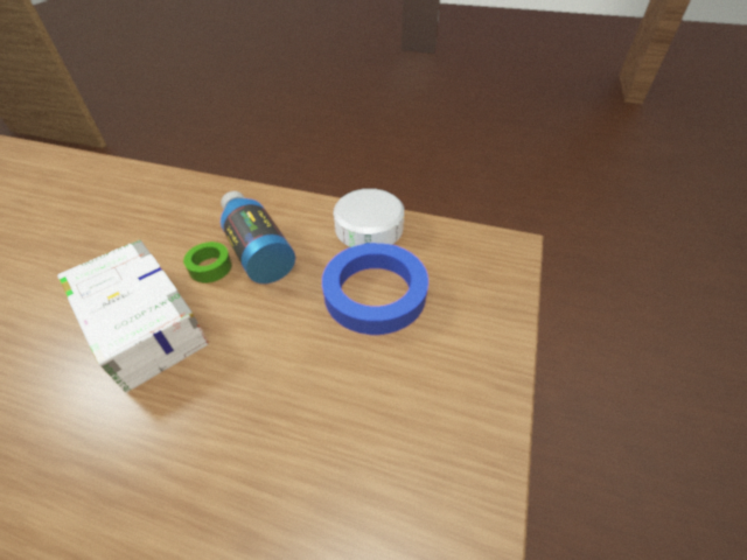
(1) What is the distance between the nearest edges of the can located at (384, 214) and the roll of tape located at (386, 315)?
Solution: About 0.9 cm
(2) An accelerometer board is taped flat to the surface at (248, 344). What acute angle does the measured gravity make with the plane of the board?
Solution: About 90 degrees
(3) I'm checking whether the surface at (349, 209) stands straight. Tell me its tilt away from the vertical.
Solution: About 90 degrees
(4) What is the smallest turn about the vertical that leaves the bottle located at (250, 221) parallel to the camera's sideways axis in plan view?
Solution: About 59 degrees
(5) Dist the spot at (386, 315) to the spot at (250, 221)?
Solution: About 18.4 cm
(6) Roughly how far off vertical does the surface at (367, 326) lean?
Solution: About 1 degree
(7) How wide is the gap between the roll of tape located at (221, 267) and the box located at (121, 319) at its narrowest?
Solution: About 2.4 cm
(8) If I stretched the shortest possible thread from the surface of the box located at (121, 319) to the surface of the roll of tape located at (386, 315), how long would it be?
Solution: About 12.0 cm
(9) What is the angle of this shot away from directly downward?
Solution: About 43 degrees
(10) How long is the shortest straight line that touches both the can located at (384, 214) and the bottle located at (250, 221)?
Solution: About 6.4 cm
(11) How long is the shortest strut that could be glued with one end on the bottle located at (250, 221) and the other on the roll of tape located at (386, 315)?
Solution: About 3.8 cm
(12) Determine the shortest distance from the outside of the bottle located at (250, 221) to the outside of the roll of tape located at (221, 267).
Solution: About 0.6 cm
